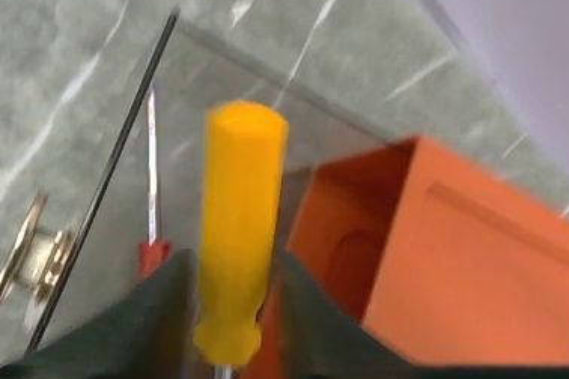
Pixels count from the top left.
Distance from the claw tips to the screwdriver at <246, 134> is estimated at 0.04 m.
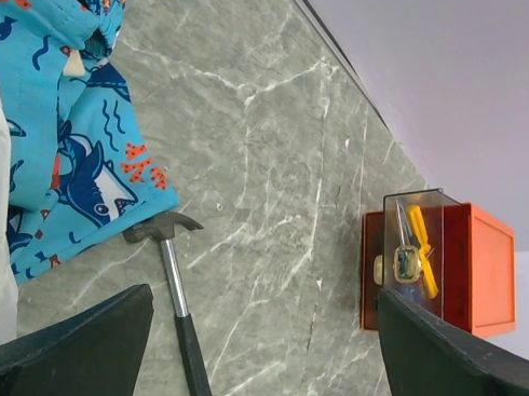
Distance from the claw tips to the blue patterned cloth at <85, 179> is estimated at 0.20 m.
